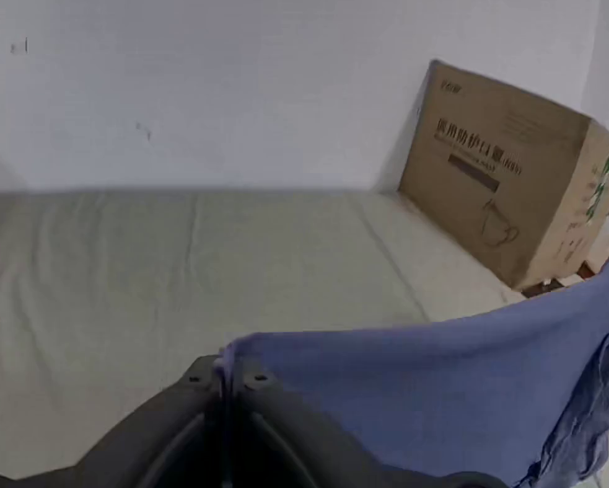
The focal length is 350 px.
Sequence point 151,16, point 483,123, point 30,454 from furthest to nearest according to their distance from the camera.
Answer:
point 483,123 > point 151,16 > point 30,454

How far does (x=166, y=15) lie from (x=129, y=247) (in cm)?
57.9

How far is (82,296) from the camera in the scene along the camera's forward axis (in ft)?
1.747

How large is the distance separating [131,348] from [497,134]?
105.7 centimetres

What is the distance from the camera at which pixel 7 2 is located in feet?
1.595

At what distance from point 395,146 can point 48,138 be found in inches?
44.13

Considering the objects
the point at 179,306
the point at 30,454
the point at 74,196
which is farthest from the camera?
the point at 74,196

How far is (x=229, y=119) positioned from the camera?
3.031 feet

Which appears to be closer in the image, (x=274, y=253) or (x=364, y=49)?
(x=274, y=253)

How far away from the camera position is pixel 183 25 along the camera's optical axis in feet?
2.386

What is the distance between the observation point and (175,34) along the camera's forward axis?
0.733m

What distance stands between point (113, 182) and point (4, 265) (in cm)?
42.6

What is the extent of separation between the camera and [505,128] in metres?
0.894

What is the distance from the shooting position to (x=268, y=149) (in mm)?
1025

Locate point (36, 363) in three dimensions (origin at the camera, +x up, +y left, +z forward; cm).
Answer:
(-19.0, 38.2, 39.6)

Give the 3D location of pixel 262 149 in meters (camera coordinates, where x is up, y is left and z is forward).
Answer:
(0.282, 0.118, 1.017)

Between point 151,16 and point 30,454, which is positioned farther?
point 151,16

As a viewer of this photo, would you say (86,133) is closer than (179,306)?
No

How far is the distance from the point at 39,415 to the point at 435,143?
4.191 feet

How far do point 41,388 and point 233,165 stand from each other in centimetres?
79.2

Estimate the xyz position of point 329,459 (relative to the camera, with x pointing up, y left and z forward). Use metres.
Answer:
(-0.043, -0.007, 0.063)

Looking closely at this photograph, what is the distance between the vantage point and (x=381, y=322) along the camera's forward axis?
0.678m

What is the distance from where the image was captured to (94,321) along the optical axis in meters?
0.497
